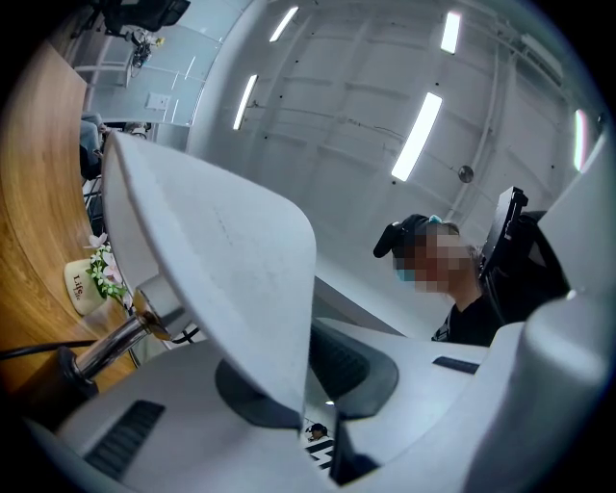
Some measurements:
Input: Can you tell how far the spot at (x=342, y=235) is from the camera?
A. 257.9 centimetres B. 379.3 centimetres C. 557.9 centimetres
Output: A
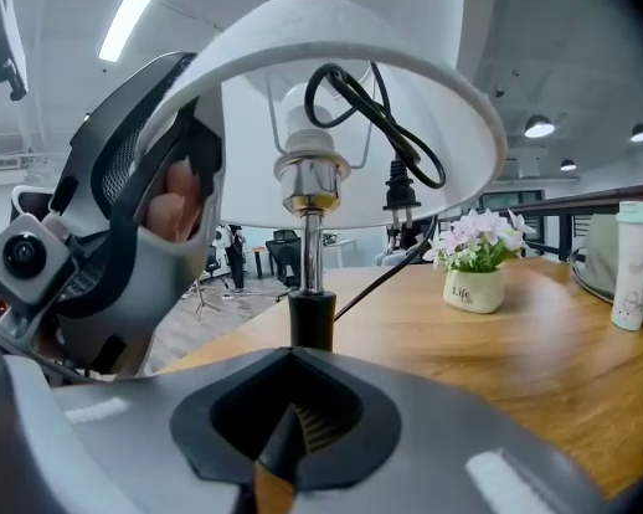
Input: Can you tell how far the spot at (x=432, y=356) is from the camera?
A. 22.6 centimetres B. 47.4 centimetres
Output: A
